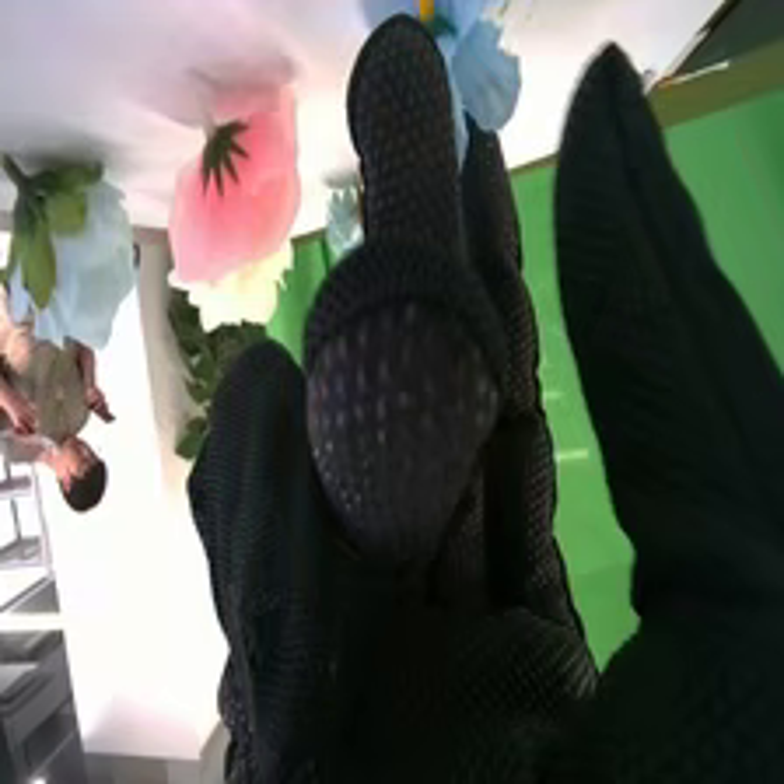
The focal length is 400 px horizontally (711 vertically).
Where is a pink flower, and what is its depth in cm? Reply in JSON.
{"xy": [236, 204], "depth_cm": 12.7}
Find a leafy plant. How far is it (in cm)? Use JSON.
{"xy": [208, 358], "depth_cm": 276.5}
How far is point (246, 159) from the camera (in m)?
0.127
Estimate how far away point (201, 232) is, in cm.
12.9
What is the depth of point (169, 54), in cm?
11.2
